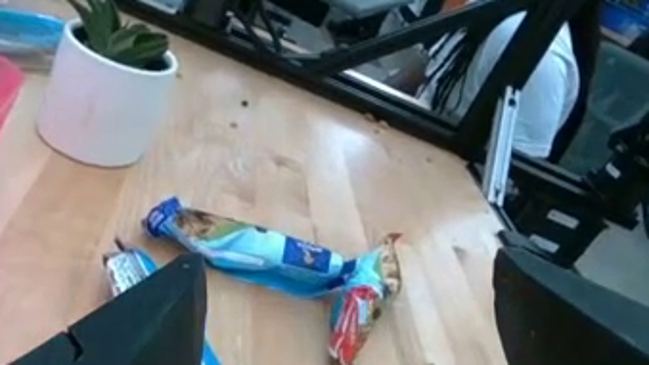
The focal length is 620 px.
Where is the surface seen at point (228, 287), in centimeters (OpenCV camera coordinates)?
(-5.6, 6.1, 36.0)

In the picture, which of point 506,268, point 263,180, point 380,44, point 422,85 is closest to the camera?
point 506,268

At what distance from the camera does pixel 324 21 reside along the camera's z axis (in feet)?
3.343

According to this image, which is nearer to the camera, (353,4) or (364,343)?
(364,343)

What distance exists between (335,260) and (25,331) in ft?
0.601

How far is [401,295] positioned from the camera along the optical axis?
0.442 meters

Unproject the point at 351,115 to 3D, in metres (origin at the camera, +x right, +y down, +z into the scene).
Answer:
(0.031, -0.080, 0.738)

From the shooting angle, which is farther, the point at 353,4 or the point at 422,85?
the point at 422,85

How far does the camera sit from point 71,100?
1.232 ft

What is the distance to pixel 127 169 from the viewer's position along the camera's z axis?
0.414 metres

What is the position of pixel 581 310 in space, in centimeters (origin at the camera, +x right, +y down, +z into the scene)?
(3.3, 1.6, 8.2)

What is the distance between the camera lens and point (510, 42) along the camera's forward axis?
75.0cm

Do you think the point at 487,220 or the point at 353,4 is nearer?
the point at 487,220

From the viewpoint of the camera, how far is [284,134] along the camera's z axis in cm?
59.6

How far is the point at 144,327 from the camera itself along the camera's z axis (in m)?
0.075

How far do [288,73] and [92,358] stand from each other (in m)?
0.682

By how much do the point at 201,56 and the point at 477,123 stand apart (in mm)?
353

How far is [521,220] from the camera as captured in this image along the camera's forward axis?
85.6 cm

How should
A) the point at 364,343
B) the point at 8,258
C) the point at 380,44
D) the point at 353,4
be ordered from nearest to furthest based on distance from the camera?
the point at 8,258 < the point at 364,343 < the point at 380,44 < the point at 353,4

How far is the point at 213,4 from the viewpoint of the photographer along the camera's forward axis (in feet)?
2.279

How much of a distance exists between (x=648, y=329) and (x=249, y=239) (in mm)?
302

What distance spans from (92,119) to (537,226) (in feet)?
2.156

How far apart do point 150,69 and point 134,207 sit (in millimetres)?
92
